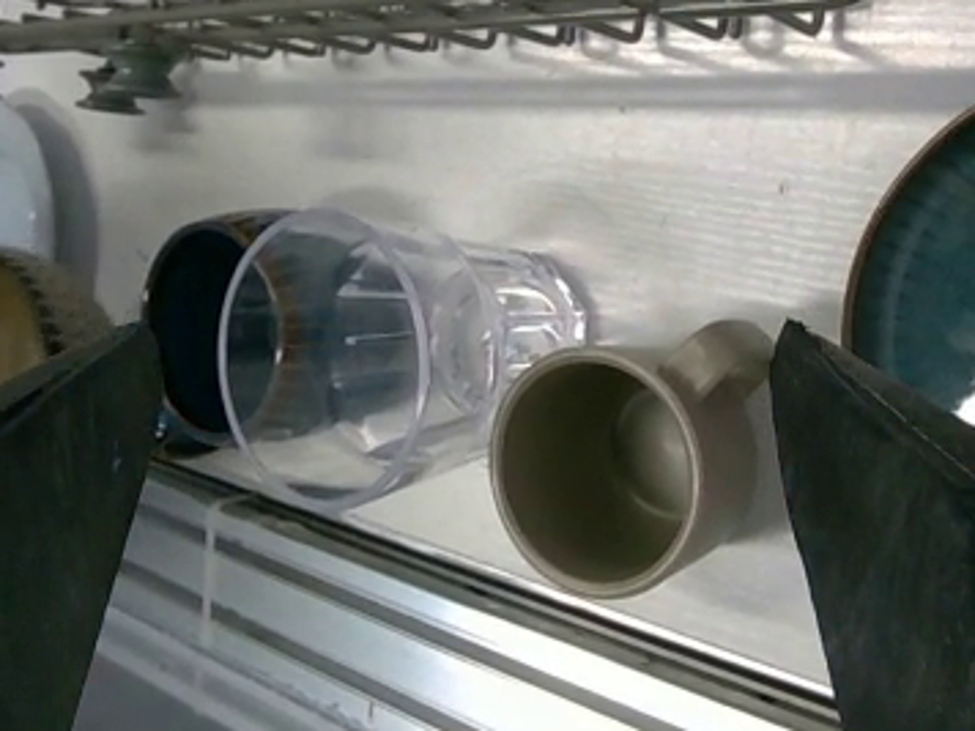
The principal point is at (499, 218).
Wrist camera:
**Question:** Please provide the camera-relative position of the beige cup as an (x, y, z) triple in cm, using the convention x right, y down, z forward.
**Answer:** 3.9, 7.1, 32.9

